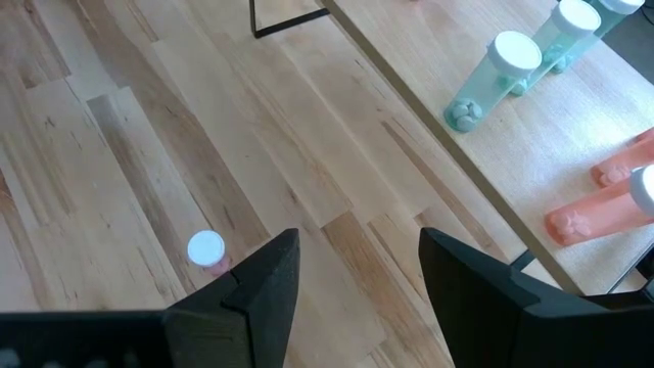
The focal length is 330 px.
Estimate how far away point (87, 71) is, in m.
0.356
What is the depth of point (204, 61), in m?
0.387
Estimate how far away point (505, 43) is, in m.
0.168
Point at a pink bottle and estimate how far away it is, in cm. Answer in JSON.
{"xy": [616, 210], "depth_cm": 16.1}
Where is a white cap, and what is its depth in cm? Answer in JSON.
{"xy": [514, 51], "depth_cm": 16.6}
